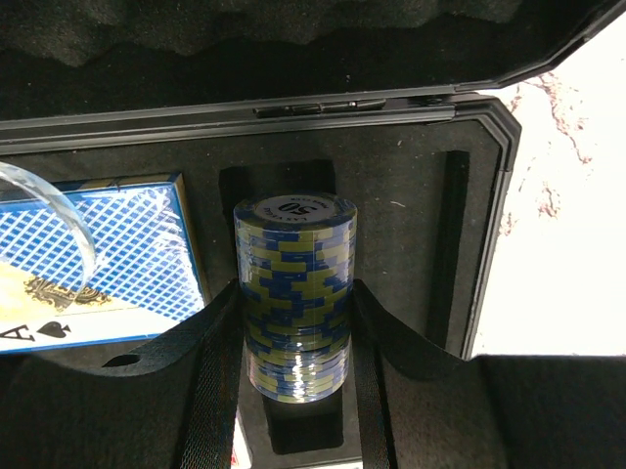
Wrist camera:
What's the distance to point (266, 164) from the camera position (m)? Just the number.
0.139

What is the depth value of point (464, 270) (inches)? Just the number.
6.6

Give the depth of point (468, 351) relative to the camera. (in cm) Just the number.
19.2

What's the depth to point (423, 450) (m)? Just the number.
0.051

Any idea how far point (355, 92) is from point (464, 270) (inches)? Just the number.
3.6

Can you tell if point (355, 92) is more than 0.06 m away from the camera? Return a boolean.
True

